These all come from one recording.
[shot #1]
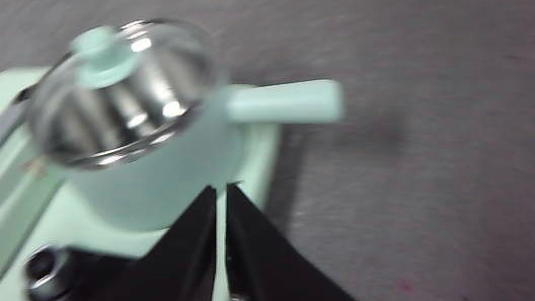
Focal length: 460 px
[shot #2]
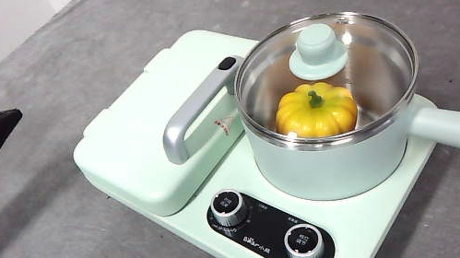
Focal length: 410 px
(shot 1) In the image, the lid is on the left.
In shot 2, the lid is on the right.
